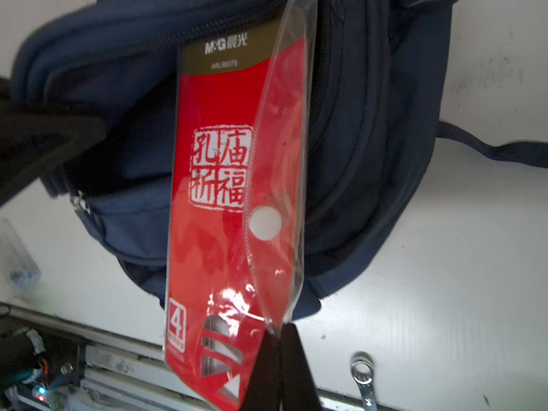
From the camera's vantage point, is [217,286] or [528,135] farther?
[528,135]

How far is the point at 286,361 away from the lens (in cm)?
7.7

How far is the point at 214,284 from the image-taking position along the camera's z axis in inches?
5.12

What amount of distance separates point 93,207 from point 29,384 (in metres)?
0.386

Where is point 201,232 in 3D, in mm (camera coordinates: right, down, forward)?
(-38, 13, 135)

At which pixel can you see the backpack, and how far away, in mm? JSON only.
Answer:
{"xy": [362, 168], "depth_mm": 167}

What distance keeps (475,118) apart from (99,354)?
1.708 ft

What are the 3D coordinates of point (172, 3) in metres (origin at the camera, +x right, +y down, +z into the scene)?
(-0.046, -0.086, 0.113)

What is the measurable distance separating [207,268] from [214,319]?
23 millimetres

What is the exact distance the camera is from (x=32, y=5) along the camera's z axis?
1.434 feet

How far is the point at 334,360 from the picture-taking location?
0.873 ft

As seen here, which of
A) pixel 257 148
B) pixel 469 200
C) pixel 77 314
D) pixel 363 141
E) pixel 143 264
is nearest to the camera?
pixel 257 148

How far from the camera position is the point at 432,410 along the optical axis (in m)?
0.239

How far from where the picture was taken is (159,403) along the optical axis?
332mm

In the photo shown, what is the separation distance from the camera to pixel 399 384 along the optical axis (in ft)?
0.813

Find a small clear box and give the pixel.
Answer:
(16, 262)

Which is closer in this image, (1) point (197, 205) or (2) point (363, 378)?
(1) point (197, 205)

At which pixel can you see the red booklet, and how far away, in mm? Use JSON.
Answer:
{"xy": [212, 168], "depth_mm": 132}

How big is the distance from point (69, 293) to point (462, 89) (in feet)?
1.802

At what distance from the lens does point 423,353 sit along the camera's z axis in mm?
242
